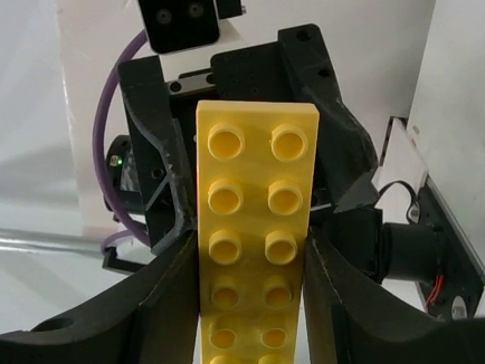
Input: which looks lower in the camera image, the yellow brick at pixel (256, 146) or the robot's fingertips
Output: the robot's fingertips
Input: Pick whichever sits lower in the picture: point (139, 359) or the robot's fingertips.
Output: point (139, 359)
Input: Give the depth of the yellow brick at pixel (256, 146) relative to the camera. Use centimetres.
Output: 12.1 centimeters
